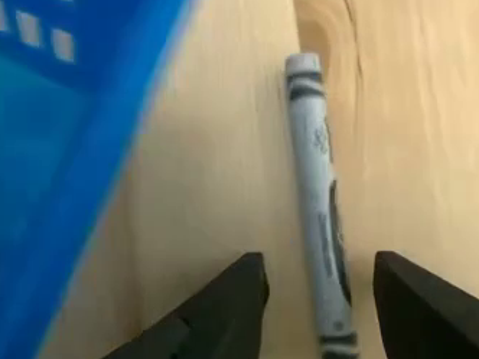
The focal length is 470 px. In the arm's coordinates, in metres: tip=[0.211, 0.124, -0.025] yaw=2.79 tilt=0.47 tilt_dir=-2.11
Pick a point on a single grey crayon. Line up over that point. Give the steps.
Single grey crayon: at (321, 237)
Where the gripper would land: (324, 268)
Offset right in the image ≈ -0.003 m
Offset up in the image ≈ 0.008 m
Image right, in the arm's axes = (cos(yaw), sin(yaw)) = (cos(2.79), sin(2.79)) = (-0.939, 0.344)
Image up, in the arm's axes = (-sin(yaw), cos(yaw)) = (-0.344, -0.939)
Move = offset right × image right + offset up × image up = -0.003 × (-0.939, 0.344) + 0.008 × (-0.344, -0.939) = (0.000, -0.009) m
Goal = tip + move = (0.211, 0.124) + (0.000, -0.009) = (0.211, 0.115) m
Distance to move = √(0.000² + (-0.009)²) = 0.009 m
Lined up already (within 0.02 m)? 0.009 < 0.02, so yes
